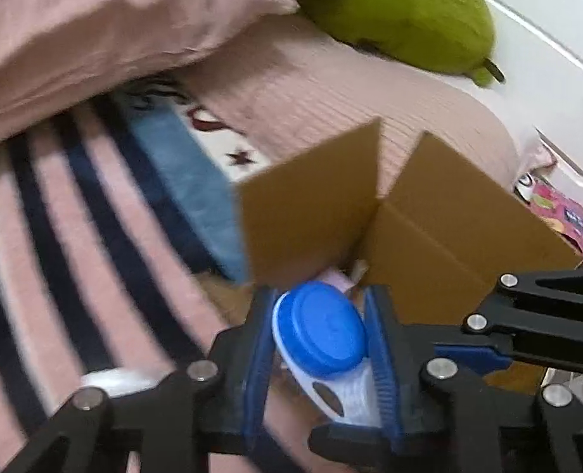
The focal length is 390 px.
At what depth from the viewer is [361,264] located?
0.347 m

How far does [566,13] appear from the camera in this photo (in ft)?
1.461

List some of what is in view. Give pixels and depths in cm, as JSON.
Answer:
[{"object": "striped blanket", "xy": [6, 274], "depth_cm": 27.7}]

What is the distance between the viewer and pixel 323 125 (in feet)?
1.405

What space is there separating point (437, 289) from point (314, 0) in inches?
19.84

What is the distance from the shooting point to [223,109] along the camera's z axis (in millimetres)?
474

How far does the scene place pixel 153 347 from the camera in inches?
11.37

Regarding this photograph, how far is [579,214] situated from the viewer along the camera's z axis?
0.494 meters

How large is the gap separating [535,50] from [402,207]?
492 millimetres

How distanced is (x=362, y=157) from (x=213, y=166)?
22.2cm

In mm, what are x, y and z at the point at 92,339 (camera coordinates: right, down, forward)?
(-159, 85, 274)

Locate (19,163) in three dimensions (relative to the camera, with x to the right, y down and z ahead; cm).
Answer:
(-30.8, -7.2, 35.3)

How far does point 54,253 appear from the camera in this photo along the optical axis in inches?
12.11

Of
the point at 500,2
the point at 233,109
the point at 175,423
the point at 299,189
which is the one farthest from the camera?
the point at 500,2

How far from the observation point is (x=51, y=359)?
0.823 feet

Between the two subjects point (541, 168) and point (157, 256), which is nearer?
point (157, 256)

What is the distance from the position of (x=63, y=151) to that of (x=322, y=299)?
0.400m

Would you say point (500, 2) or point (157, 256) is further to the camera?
point (500, 2)
